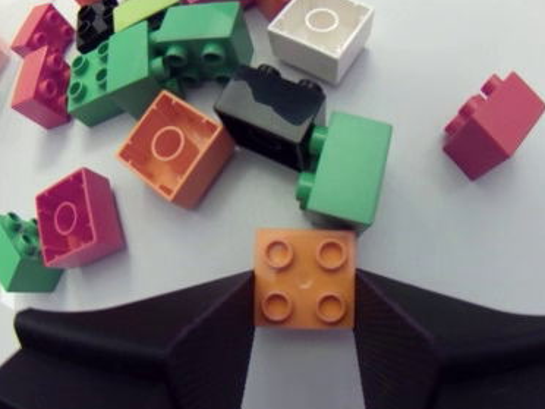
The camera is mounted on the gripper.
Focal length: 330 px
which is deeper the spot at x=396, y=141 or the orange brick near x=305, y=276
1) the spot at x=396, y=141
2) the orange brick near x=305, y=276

1

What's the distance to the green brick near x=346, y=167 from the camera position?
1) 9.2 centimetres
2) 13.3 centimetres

1

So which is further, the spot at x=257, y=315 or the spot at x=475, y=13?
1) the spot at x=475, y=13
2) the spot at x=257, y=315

1

